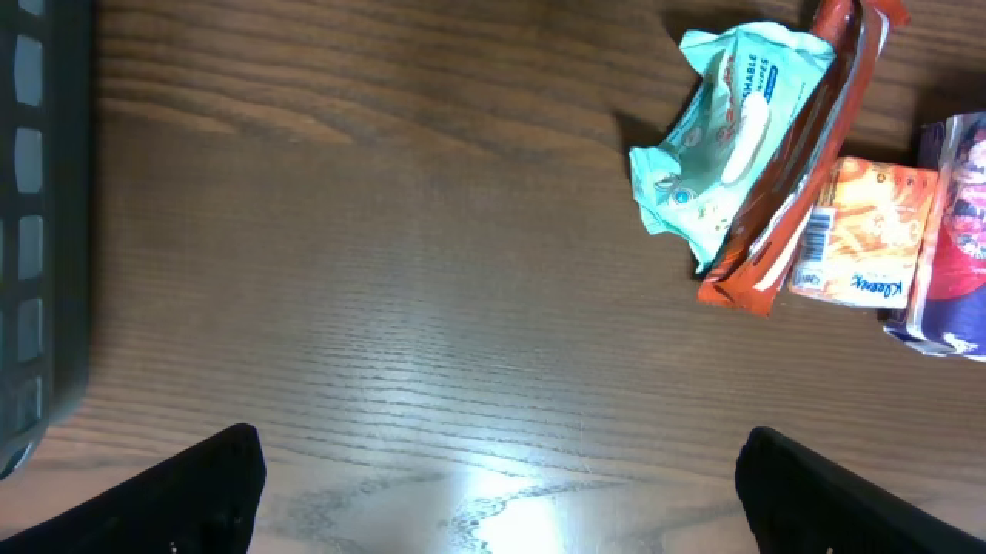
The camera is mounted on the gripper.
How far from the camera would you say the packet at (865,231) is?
0.251 meters
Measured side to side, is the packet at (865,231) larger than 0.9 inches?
yes
